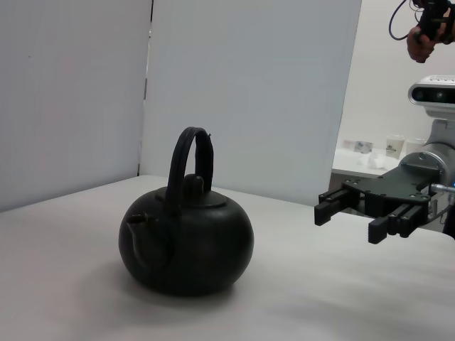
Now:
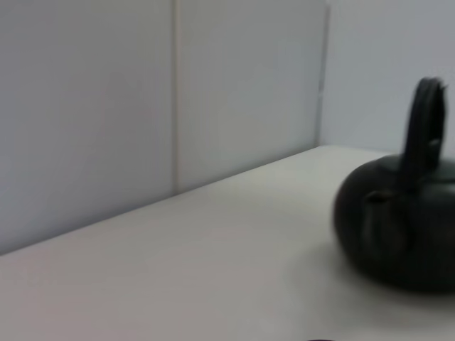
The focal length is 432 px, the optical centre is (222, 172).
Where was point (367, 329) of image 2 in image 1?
[130, 328]
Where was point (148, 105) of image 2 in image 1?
out of view
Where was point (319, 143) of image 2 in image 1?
[140, 173]
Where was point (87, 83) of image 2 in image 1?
out of view
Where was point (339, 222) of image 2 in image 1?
[121, 241]
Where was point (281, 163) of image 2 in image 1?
[98, 190]
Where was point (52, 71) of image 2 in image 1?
out of view
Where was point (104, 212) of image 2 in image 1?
out of view
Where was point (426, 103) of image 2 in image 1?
[187, 146]
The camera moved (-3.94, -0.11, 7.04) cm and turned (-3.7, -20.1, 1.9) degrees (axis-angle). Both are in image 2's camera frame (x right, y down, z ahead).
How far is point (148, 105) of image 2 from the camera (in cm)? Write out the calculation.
In image 1: out of view, so can't triangulate
Depth by eye ≈ 49.3 cm
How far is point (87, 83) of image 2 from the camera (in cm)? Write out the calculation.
In image 1: out of view, so can't triangulate
Depth by eye ≈ 42.6 cm
